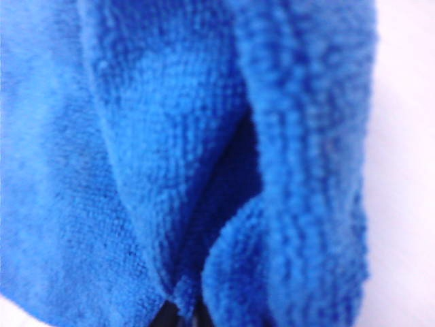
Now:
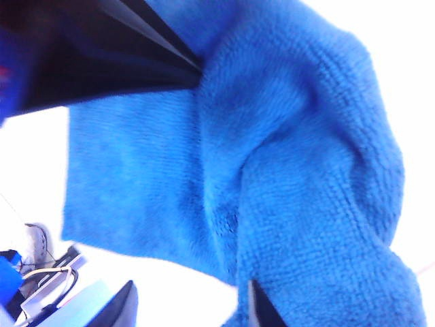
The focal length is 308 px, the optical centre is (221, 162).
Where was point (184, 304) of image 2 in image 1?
out of view
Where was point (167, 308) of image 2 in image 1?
out of view
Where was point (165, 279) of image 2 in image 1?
out of view
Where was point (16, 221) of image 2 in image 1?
out of view
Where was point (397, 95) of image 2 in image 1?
out of view
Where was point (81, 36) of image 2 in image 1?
out of view
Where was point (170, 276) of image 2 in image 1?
out of view
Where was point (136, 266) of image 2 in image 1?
out of view
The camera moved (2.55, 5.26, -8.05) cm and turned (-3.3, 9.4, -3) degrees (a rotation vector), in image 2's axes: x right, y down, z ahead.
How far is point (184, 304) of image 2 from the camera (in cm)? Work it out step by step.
In image 1: out of view, so can't triangulate
Estimated depth ≈ 19.0 cm
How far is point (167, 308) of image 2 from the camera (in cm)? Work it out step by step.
In image 1: out of view, so can't triangulate
Estimated depth ≈ 19.3 cm
